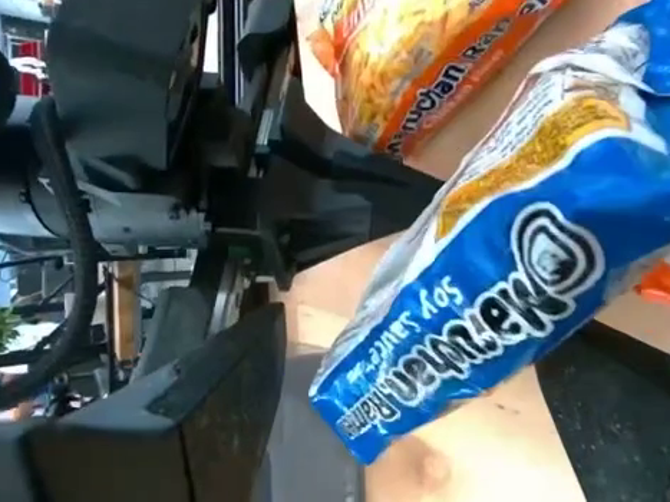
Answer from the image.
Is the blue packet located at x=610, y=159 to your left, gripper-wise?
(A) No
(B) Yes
(A)

